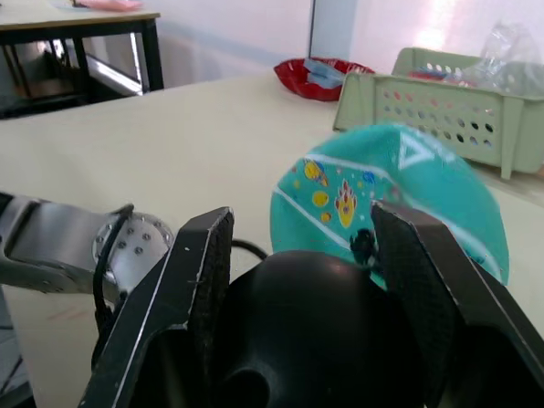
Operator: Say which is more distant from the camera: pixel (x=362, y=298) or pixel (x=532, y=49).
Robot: pixel (x=532, y=49)
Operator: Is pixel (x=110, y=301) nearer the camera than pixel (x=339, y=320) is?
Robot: no
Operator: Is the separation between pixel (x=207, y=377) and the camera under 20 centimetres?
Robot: yes
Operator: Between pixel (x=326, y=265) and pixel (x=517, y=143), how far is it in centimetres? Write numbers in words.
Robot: fifty-one centimetres
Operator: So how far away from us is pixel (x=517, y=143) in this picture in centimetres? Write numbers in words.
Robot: forty-seven centimetres
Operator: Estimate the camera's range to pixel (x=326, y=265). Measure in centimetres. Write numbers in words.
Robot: eight centimetres
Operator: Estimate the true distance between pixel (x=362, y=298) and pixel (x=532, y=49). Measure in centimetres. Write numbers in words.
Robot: sixty centimetres
